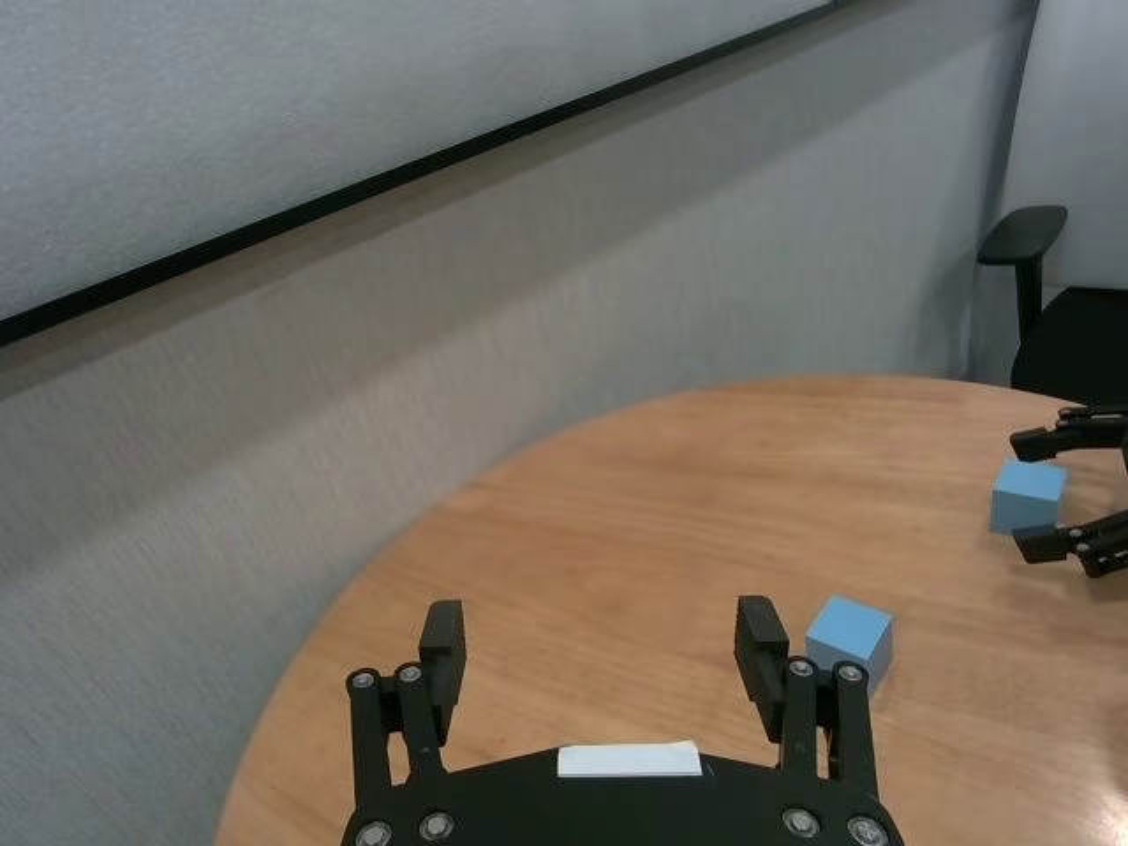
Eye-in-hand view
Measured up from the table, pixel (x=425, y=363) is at 10.9 cm.
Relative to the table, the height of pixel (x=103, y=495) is 14.0 cm.
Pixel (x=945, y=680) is 0.0 cm above the table.
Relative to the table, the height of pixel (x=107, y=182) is 29.1 cm.
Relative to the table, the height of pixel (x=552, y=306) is 9.6 cm.
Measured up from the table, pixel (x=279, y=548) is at 4.5 cm.
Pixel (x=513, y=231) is 16.9 cm above the table.
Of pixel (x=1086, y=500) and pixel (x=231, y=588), pixel (x=231, y=588) is higher.
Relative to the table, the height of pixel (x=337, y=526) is 3.4 cm.
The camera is 30.3 cm above the table.
